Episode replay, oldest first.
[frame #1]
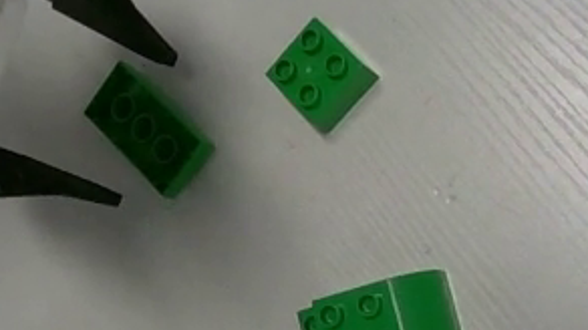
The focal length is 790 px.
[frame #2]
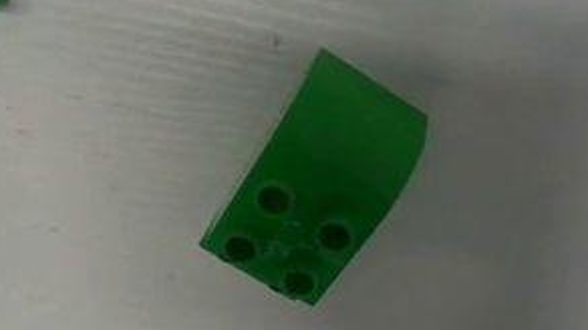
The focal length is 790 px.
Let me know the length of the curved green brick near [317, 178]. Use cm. around 5.4 centimeters
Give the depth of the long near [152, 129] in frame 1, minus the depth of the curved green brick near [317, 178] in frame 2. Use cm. 18.7 centimeters
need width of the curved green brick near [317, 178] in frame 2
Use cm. around 3.0 centimeters
